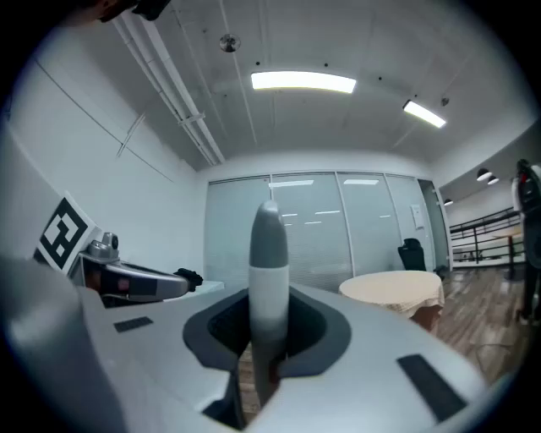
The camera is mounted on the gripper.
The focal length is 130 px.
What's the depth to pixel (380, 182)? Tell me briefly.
In this image, the depth of pixel (380, 182) is roughly 187.6 centimeters.
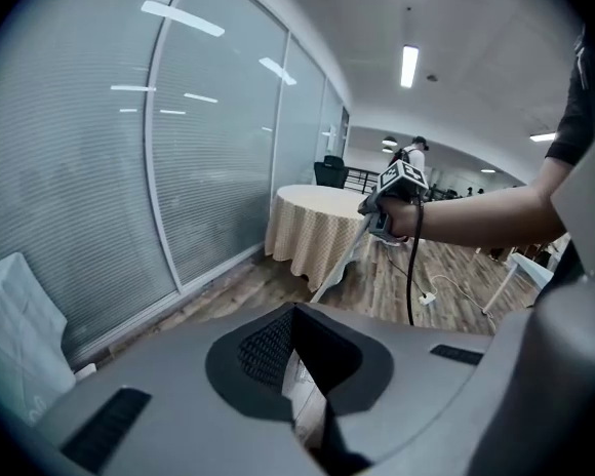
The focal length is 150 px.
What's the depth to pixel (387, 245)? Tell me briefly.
In this image, the depth of pixel (387, 245) is roughly 221.4 centimeters.
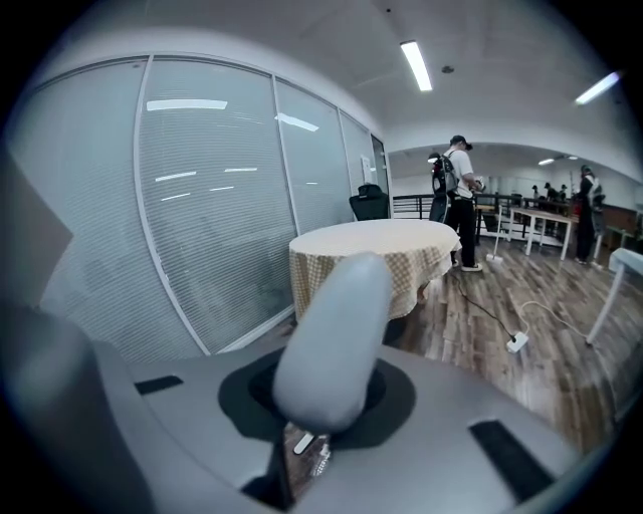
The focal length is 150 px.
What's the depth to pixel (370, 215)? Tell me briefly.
In this image, the depth of pixel (370, 215) is roughly 169.0 centimeters.
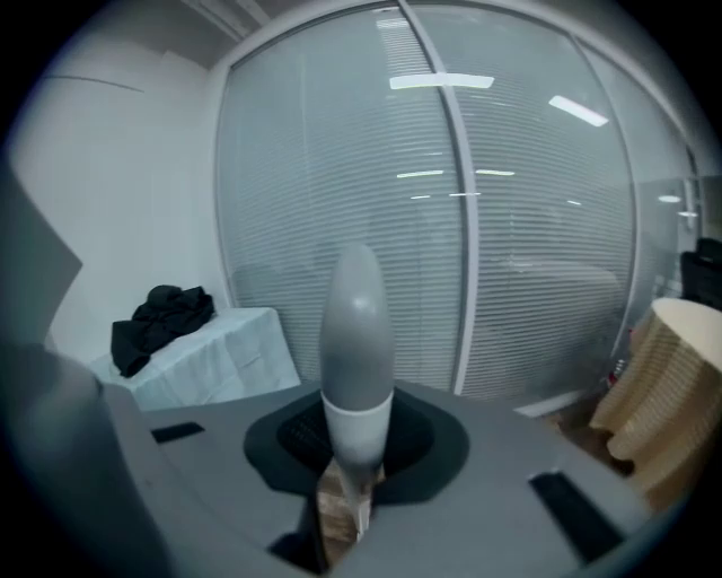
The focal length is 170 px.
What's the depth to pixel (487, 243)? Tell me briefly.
In this image, the depth of pixel (487, 243) is roughly 47.6 centimeters.
